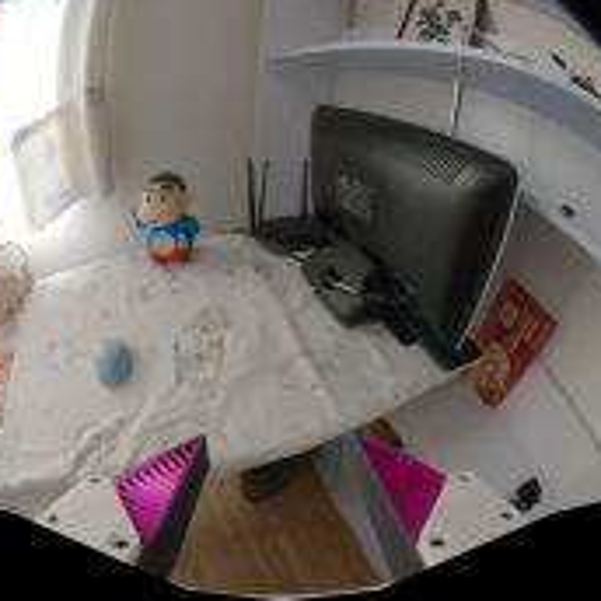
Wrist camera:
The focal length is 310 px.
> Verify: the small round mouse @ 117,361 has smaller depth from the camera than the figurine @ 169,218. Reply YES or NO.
YES.
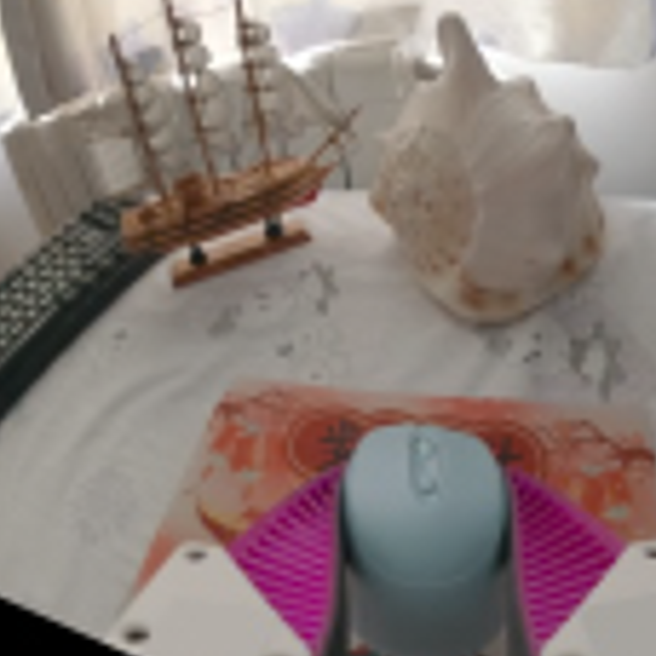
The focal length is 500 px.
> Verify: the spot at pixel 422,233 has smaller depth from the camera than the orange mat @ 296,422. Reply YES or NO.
NO.
